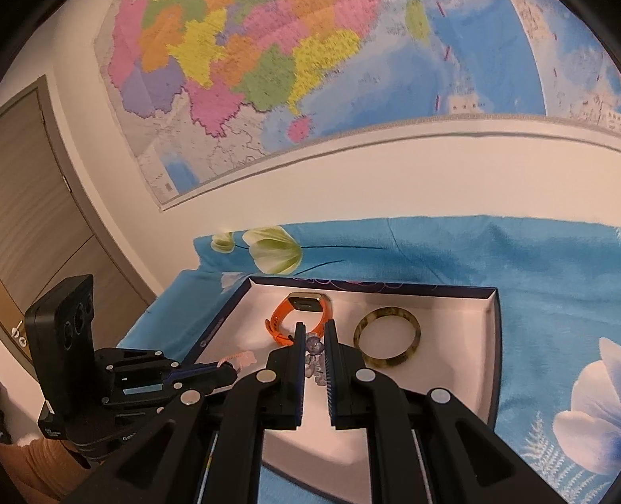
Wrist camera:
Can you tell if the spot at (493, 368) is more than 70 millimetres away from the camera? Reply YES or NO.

YES.

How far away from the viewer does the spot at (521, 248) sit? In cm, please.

19 centimetres from the camera.

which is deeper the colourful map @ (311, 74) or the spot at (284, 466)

Farther: the colourful map @ (311, 74)

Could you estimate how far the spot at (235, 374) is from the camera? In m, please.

Roughly 0.17 metres from the viewpoint.

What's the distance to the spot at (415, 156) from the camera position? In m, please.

Its depth is about 0.23 metres.

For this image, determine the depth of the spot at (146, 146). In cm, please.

Roughly 43 centimetres.

